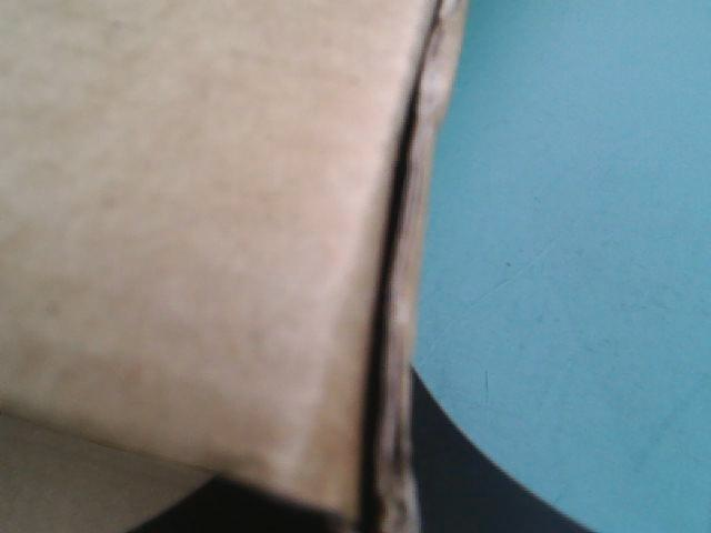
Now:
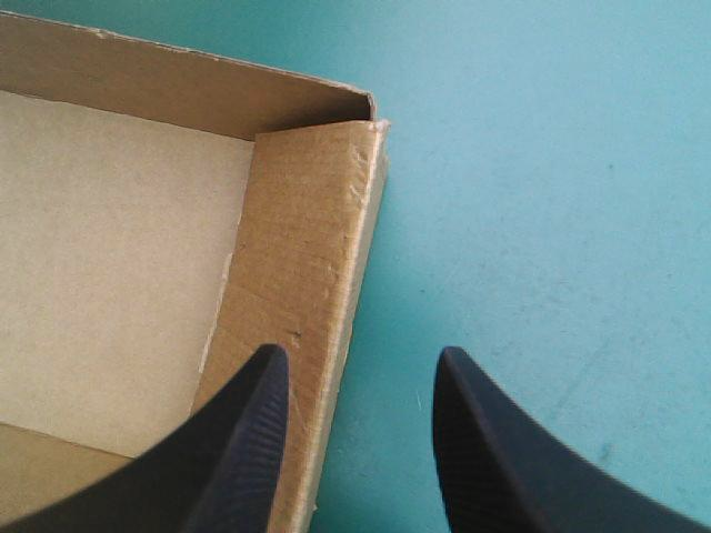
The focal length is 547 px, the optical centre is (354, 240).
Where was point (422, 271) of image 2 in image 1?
[499, 229]
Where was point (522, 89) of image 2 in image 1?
[619, 91]
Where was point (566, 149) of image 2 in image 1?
[662, 149]
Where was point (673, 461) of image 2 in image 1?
out of view
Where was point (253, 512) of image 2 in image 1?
on the gripper
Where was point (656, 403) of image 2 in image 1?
out of view
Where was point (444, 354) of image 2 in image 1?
on the gripper
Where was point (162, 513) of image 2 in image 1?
on the gripper
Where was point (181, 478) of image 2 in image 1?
on the gripper
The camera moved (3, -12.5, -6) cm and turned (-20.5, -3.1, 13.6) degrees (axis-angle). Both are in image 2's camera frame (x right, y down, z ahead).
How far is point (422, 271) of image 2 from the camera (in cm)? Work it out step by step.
Same point in image 1: (499, 229)
Lens distortion: small
With the camera's turn undone = (499, 229) rotated by (20.5, 3.1, -13.6) degrees = (513, -20)
Shift in y = -20 - 271 = -291 px
Pixels from centre = -20 - 240 = -260 px
Depth = (focal length × move down - pixels from centre × move ahead) / shift = (547 × (-12.5) - (-260) × (-6)) / (-291) = (-6837.5 - 1560) / (-291) = -8397.5 / (-291) = 28.9 cm
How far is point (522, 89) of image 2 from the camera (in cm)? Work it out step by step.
Same point in image 1: (619, 91)
Lens distortion: small
With the camera's turn undone = (619, 91) rotated by (20.5, 3.1, -13.6) degrees = (639, -246)
Shift in y = -246 - 89 = -335 px
Pixels from centre = -246 - 240 = -486 px
Depth = (focal length × move down - pixels from centre × move ahead) / shift = (547 × (-12.5) - (-486) × (-6)) / (-335) = (-6837.5 - 2916) / (-335) = -9753.5 / (-335) = 29.1 cm
